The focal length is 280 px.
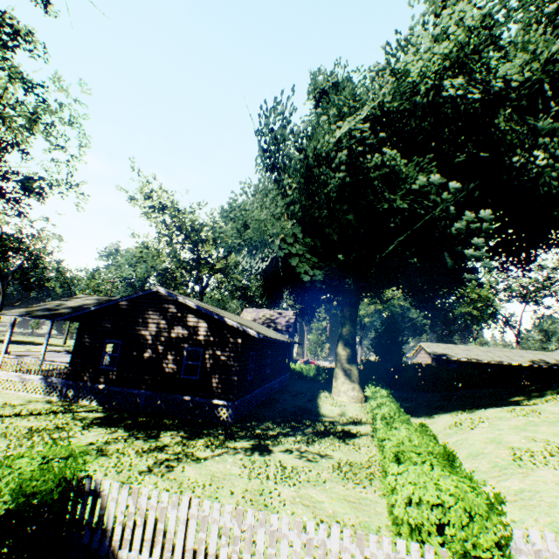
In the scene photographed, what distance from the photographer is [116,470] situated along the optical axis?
833 cm

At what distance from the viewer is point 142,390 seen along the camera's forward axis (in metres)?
15.0

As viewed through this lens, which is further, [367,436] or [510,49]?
[510,49]

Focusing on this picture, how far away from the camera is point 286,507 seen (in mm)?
7219

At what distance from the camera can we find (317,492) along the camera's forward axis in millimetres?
8148

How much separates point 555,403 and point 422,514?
54.2 ft

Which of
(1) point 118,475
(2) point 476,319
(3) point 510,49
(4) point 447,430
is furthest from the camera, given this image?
(2) point 476,319

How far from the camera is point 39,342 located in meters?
64.5

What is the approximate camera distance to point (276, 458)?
1027 cm

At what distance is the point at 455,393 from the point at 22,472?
1309 inches

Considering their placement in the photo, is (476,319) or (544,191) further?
(476,319)

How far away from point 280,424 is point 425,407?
45.9ft

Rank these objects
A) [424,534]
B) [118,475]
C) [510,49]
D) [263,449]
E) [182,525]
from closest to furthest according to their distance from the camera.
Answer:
1. [424,534]
2. [182,525]
3. [118,475]
4. [263,449]
5. [510,49]

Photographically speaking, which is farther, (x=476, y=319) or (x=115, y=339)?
(x=476, y=319)

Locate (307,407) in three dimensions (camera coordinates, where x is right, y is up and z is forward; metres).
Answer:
(1.96, -8.82, 19.27)

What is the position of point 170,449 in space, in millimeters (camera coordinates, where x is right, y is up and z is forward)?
(-4009, -6263, 10305)

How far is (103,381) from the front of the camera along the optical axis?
51.3ft

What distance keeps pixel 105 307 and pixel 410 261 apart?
19.7 meters

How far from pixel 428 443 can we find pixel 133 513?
20.9ft

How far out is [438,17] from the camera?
15.2 meters

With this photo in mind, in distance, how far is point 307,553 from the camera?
170 inches

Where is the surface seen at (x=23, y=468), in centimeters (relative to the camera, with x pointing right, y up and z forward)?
(-416, -307, 453)

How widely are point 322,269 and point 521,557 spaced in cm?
1509
